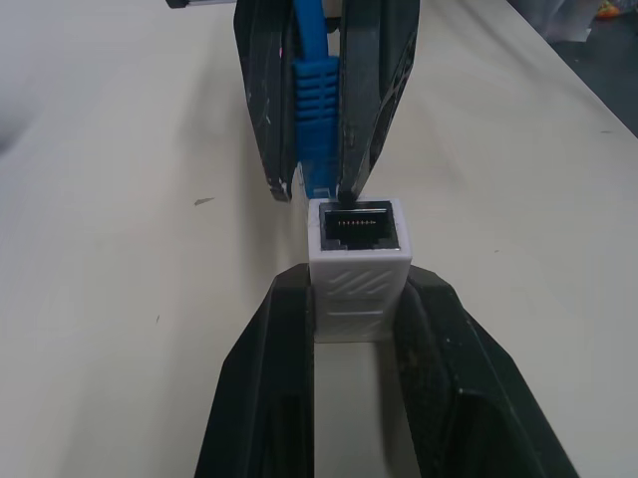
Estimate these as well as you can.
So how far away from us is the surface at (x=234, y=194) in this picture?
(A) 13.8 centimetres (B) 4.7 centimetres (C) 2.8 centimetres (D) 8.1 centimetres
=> A
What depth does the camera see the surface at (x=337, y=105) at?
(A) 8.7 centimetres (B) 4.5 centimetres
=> A
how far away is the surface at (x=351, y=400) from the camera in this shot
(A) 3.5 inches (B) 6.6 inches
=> A
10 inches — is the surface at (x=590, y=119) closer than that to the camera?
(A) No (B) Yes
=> B
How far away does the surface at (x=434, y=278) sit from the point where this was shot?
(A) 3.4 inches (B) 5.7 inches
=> A
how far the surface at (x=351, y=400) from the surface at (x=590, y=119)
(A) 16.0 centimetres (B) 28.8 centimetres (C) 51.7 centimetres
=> A
